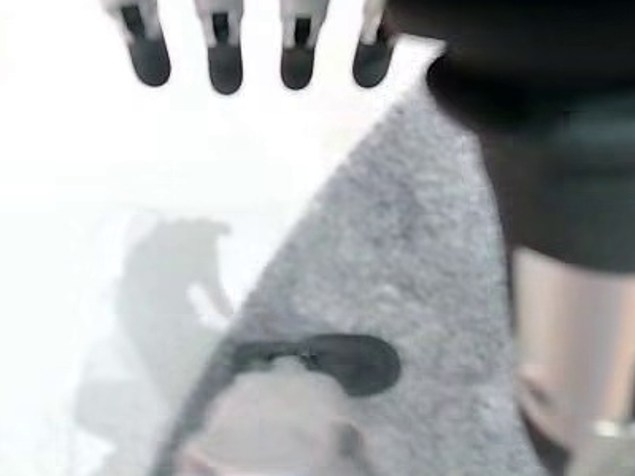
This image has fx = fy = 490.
the surface at (259, 464) distance to camera (mm):
226
Euclidean the surface at (400, 75)–the surface at (340, 465) (mm):
569
the surface at (259, 464) to the surface at (437, 135) straight line (mm):
548
depth to the surface at (27, 100) (mm):
656
the surface at (123, 173) distance from lens (mm):
647
